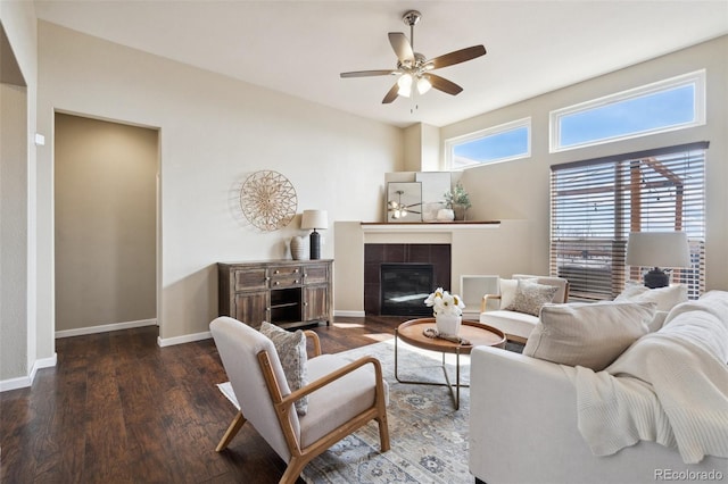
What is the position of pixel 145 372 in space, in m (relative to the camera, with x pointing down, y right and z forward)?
(1.20, -2.01, 3.08)

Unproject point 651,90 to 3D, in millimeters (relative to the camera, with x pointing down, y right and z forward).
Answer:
(-1738, 3287, 3834)

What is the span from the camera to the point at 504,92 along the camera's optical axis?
15.2 feet

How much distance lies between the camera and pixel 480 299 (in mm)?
4984

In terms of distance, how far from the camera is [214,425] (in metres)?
2.22

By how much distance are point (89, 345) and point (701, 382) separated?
5.03 metres

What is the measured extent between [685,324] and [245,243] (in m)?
4.23

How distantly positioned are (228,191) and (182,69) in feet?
4.86

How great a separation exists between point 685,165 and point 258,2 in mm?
4522

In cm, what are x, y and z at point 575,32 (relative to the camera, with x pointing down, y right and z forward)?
(-204, 205, 325)

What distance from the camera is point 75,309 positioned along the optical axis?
4.17 metres

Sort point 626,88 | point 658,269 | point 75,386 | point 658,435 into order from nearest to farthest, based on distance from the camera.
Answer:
point 658,435, point 75,386, point 658,269, point 626,88

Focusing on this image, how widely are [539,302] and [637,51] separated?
2901 millimetres

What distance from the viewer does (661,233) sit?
2.96 meters

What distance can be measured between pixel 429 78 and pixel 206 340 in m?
3.82

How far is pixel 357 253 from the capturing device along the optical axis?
17.4ft

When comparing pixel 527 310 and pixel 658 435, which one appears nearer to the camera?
pixel 658 435

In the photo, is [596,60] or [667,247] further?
[596,60]

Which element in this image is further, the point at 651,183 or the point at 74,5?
the point at 651,183

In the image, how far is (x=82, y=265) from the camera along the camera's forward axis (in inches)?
167

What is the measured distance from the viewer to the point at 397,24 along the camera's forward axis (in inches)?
123

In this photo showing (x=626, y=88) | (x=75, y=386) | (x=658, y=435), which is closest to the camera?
(x=658, y=435)

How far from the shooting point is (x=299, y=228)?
194 inches
